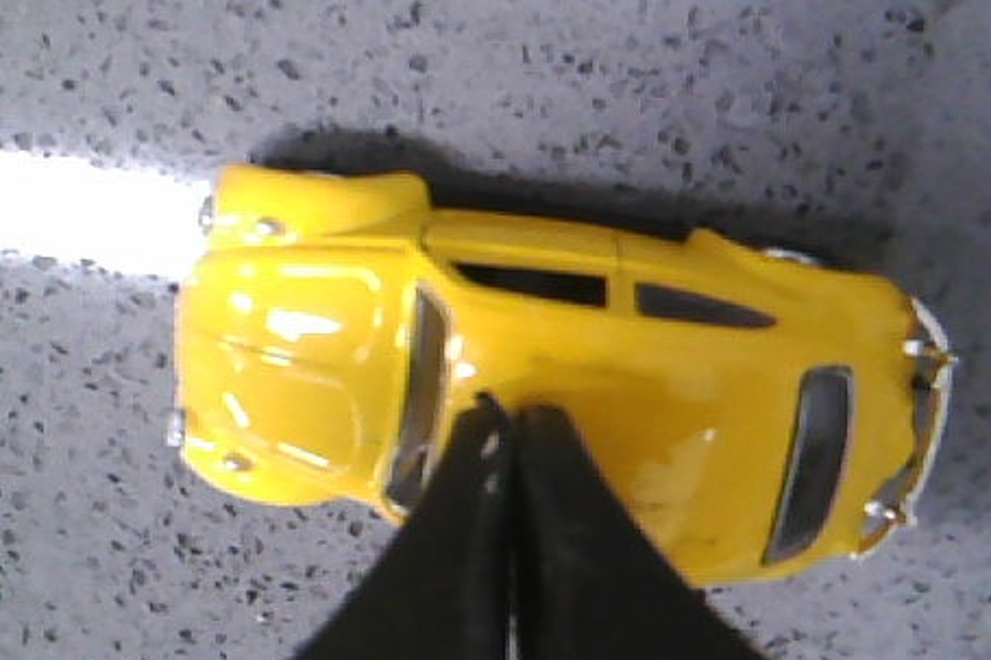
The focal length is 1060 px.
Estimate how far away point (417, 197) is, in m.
0.144
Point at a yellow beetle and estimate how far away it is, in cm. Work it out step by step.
Location: (754, 395)
Opposite edges: (179, 308), (933, 449)
Span in the image = sqrt((933 - 179)^2 + (449 - 308)^2) = 767 px
Real span: about 10.4 cm
Depth = focal length * real span / span in the image = 1060 * 10.4 / 767 = 14.4 cm
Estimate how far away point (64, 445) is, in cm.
17.1
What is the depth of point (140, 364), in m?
0.169
